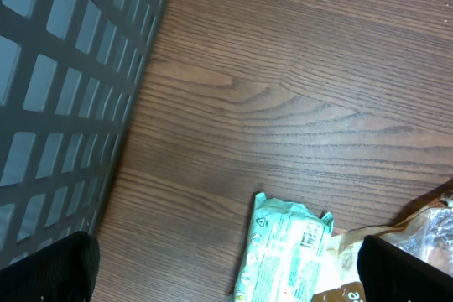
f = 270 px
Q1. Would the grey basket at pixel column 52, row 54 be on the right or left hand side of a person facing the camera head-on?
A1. Right.

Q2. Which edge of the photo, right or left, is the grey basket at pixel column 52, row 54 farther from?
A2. Right.

